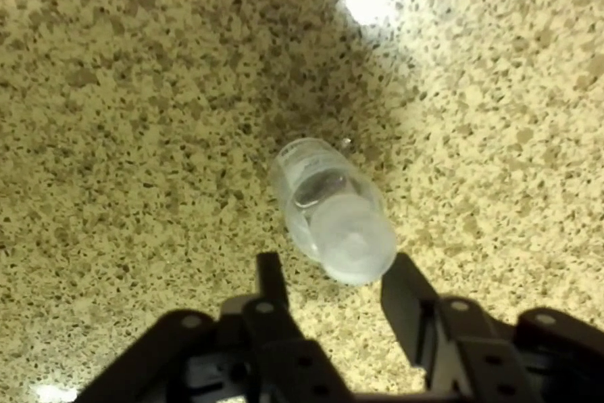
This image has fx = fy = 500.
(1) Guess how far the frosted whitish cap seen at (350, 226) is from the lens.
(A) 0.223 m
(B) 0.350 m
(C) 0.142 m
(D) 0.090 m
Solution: C
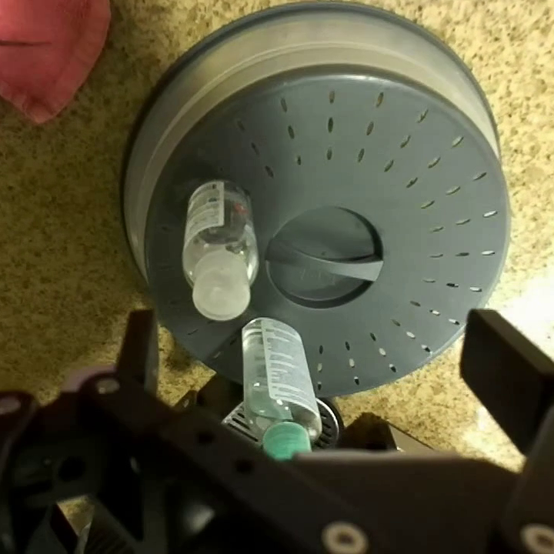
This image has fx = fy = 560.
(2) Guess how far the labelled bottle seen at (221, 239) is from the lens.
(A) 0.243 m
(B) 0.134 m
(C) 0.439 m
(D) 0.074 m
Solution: A
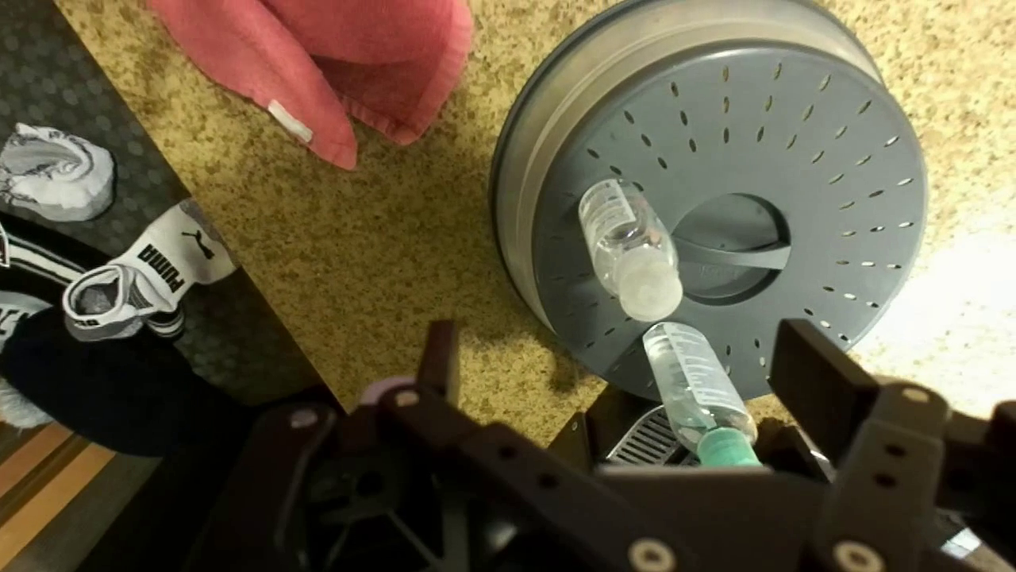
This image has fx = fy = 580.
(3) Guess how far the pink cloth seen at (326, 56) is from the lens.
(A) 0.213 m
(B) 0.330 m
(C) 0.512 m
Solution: B
